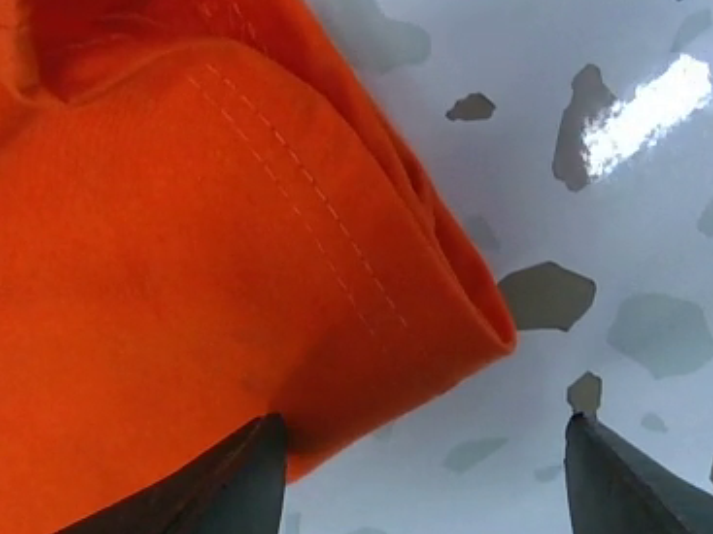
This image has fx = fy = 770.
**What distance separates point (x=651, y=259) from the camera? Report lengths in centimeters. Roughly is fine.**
around 15 centimeters

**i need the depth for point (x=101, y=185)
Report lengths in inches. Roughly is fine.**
around 6 inches

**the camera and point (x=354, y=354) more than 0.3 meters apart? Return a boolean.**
false

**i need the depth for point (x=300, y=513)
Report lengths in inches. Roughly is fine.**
around 7 inches

